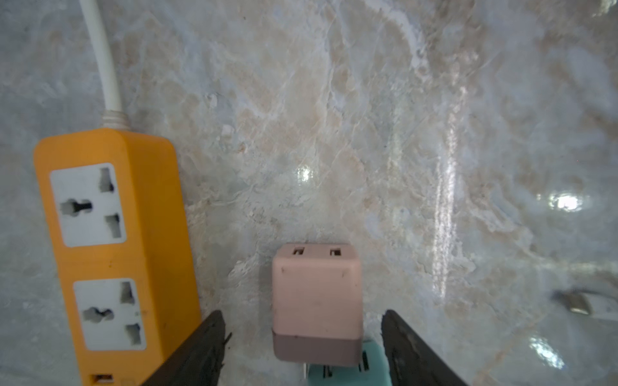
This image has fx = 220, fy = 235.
| the teal adapter located at (370, 354) separation from fingertips | 0.047 m |
| jaw tip to the pink USB adapter located at (317, 300) distance | 0.009 m |
